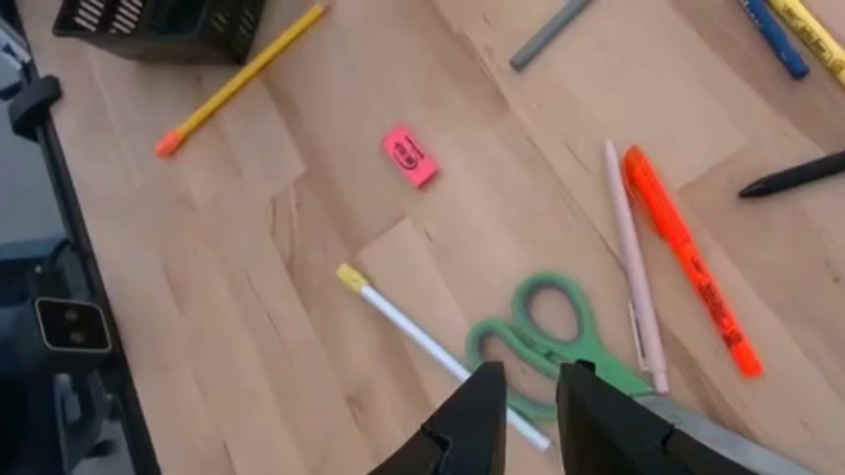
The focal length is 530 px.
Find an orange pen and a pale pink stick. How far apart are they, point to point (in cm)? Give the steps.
Orange pen: pixel (646, 190), depth ≈ 28.7 cm
Pale pink stick: pixel (654, 356), depth ≈ 27.2 cm
Gap across the image ≈ 8.9 cm
Depth gap = 28.7 - 27.2 = 1.5 cm
Total distance = sqrt(gap across the image^2 + depth gap^2) = sqrt(8.9^2 + 1.5^2) = 9.0 cm
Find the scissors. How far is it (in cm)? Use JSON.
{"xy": [539, 346], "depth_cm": 28.8}
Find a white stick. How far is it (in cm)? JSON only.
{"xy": [353, 279], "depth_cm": 33.3}
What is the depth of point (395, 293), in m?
0.33
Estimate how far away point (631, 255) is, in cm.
28.5
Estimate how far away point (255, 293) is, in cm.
36.4
